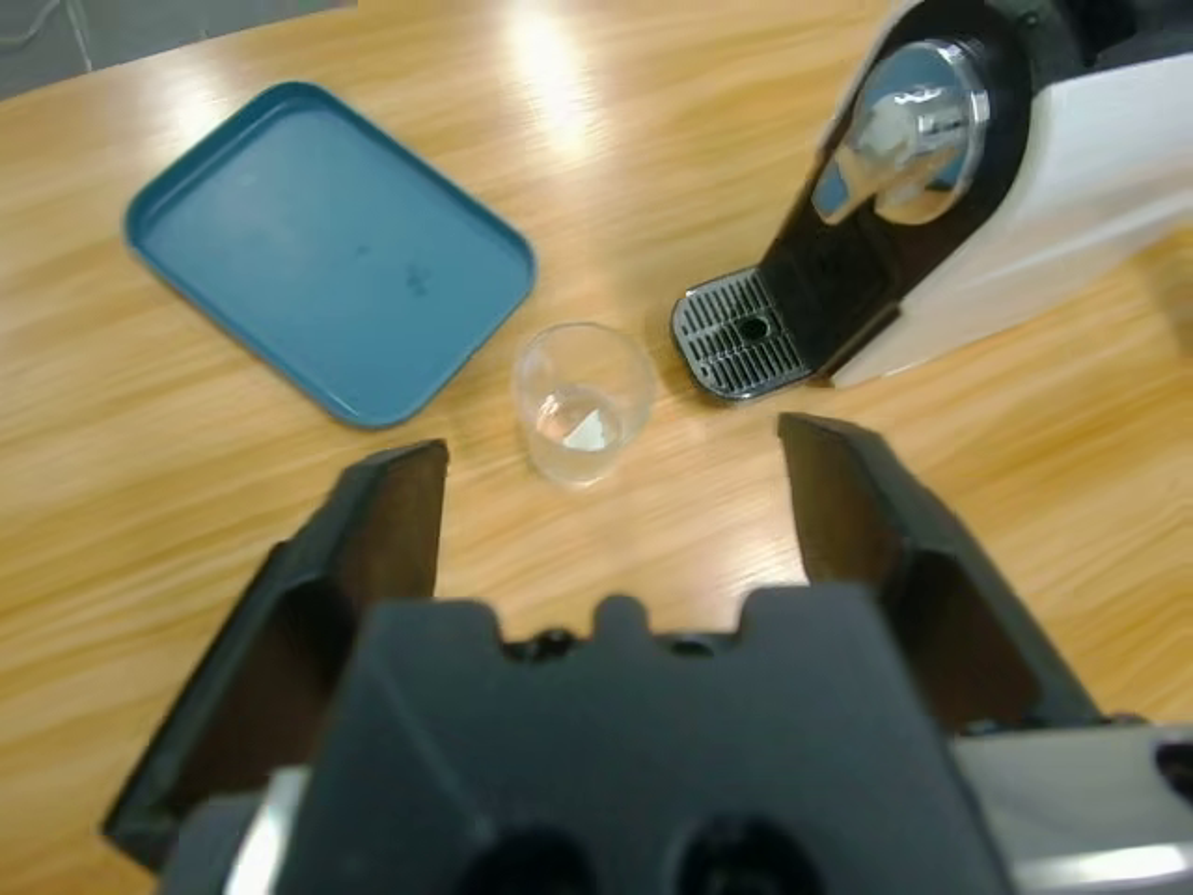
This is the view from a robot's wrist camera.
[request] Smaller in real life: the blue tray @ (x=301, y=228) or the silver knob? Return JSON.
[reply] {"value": "silver knob"}
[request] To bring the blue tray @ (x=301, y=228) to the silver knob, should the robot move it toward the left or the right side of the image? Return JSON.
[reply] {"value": "right"}
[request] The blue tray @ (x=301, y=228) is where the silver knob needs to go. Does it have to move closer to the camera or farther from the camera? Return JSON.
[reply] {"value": "farther"}
